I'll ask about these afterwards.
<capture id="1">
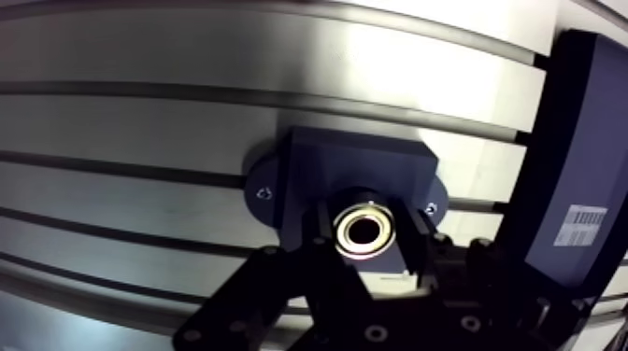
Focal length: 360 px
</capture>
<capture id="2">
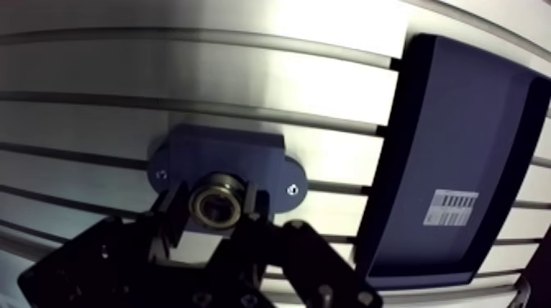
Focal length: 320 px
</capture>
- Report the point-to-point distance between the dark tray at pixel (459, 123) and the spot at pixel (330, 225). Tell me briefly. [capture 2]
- About 13.4 centimetres, straight-line.
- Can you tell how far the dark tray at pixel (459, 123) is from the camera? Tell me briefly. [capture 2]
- Estimated at 21.0 centimetres.
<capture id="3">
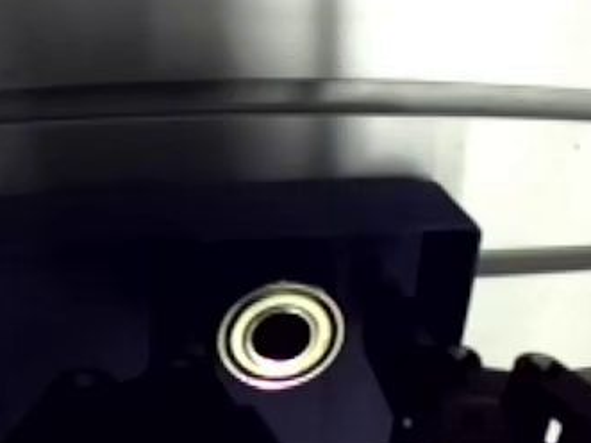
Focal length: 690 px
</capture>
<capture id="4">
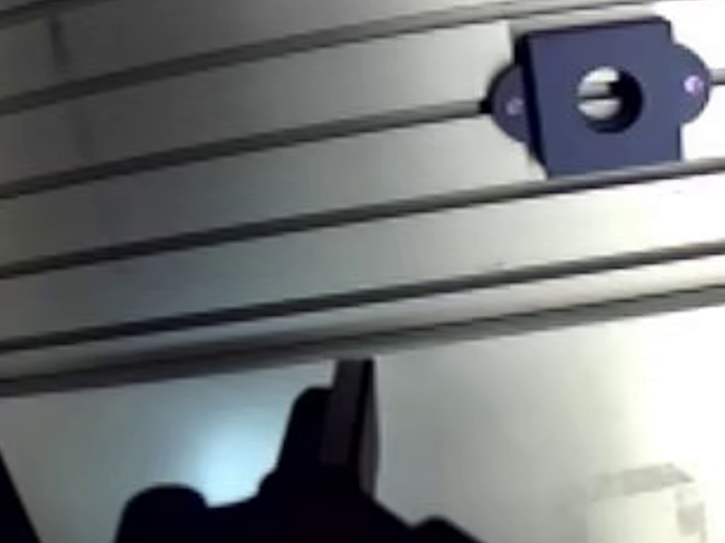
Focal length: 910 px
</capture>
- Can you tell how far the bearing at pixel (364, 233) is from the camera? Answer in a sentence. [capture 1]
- That's 17.9 centimetres.
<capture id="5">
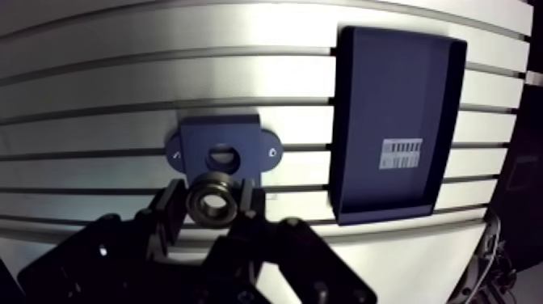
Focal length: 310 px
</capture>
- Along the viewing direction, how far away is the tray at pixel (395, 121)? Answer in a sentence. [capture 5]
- The depth is 30.6 centimetres.
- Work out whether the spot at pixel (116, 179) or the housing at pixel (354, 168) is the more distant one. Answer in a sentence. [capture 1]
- The spot at pixel (116, 179), it's more distant.
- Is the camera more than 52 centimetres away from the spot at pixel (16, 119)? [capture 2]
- Nope
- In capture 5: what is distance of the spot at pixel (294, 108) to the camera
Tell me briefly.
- About 30.1 centimetres from the camera.
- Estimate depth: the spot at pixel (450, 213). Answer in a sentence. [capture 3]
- I'd estimate 16.6 centimetres.
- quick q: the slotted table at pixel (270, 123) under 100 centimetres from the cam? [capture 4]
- Yep
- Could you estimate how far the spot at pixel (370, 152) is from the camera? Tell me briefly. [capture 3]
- Roughly 18.1 centimetres from the viewpoint.
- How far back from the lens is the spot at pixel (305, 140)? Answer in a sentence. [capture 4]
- It's about 49.5 centimetres away.
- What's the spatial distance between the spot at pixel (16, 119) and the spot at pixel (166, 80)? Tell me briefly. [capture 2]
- Roughly 15.5 centimetres in a straight line.
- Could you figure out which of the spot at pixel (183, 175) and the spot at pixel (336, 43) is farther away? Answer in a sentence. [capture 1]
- It's the spot at pixel (183, 175).
